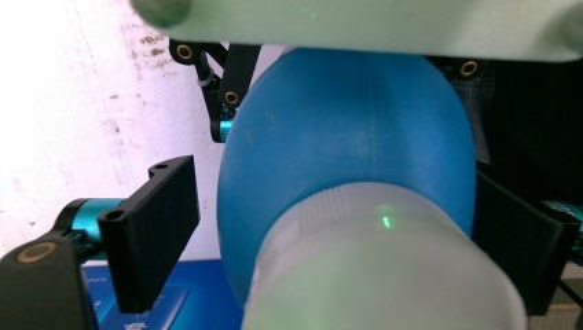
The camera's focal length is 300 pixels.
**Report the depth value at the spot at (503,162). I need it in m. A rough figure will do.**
0.32

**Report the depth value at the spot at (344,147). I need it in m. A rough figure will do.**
0.07

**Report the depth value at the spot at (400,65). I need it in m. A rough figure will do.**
0.07

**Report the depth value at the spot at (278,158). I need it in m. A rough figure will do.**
0.07

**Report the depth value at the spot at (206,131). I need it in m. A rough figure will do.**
0.29

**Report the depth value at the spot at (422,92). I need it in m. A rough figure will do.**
0.07

